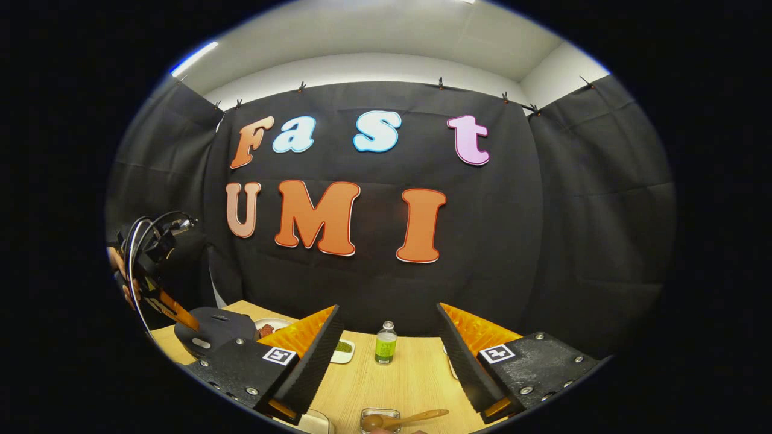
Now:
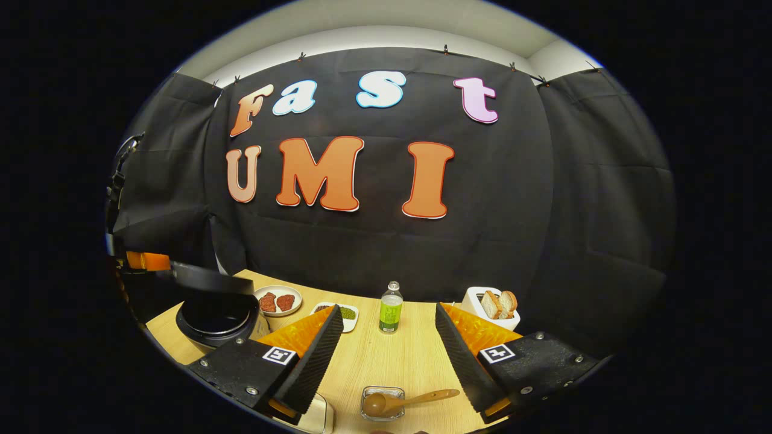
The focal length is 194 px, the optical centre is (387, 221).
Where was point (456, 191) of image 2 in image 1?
[448, 235]
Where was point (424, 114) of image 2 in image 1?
[418, 160]
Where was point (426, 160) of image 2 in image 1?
[419, 207]
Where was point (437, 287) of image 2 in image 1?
[430, 325]
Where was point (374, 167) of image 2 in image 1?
[370, 214]
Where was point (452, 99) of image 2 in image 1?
[445, 140]
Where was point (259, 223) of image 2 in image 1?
[257, 259]
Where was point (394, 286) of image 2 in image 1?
[389, 325]
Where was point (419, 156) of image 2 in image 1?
[413, 203]
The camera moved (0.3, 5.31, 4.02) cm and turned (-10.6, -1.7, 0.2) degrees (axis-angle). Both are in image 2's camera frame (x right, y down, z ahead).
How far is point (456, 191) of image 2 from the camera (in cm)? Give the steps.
Same point in image 1: (448, 235)
Lens distortion: small
With the camera's turn undone = (448, 235) rotated by (10.6, 1.7, -0.2) degrees = (455, 199)
Parallax in y = 199 - 191 = 8 px, too small to triangulate
Depth by eye: about 67.1 cm
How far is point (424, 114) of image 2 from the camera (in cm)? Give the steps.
Same point in image 1: (418, 160)
Lens distortion: too large to triangulate
Depth by eye: about 63.2 cm
